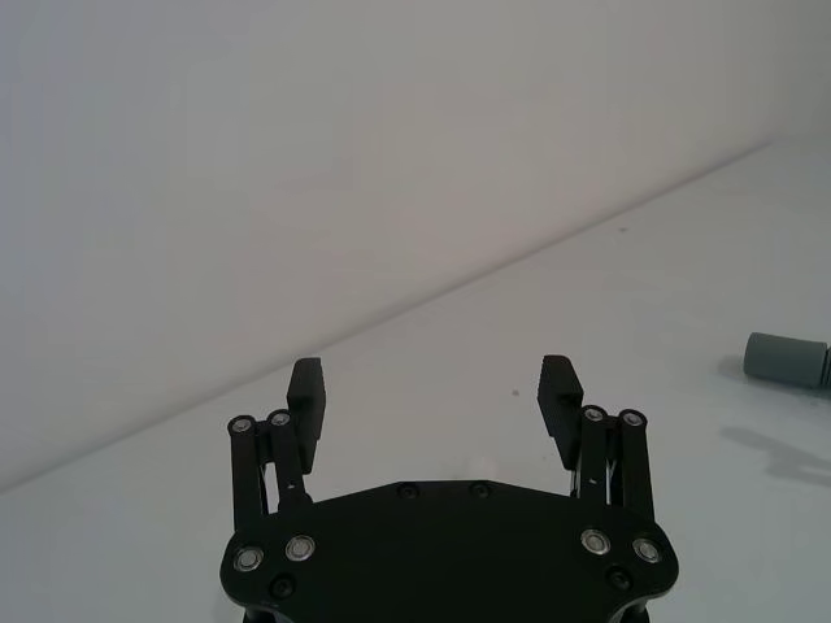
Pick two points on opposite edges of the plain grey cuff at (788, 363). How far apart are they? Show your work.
Real span ≈ 3.1 cm
Edges: (785, 385), (792, 337)
Apparent span = √((792 - 785)² + (385 - 337)²) = 49 px
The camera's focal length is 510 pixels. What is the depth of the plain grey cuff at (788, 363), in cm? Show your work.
Depth = focal length · real span / apparent span = 510 · 3.1 / 49 = 32.3 cm
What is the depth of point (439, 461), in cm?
35.1
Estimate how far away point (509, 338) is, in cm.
44.9
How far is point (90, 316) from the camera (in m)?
0.38
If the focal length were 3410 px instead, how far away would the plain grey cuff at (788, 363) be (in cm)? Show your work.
Depth = focal length · real span / apparent span = 3410 · 3.1 / 49 = 215.7 cm
